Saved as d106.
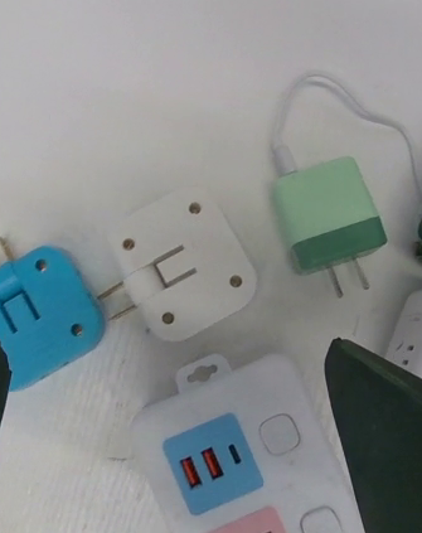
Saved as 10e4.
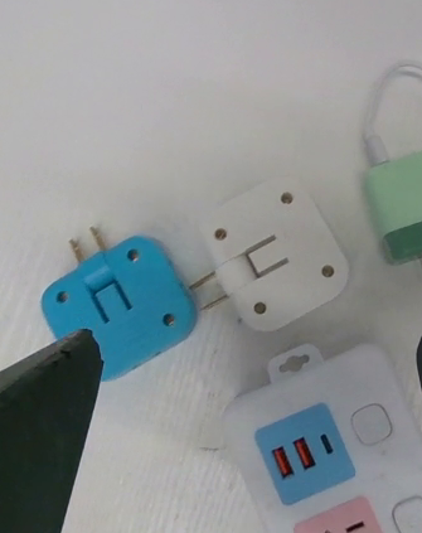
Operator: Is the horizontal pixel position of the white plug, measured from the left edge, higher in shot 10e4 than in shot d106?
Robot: yes
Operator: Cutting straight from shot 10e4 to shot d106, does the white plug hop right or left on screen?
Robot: left
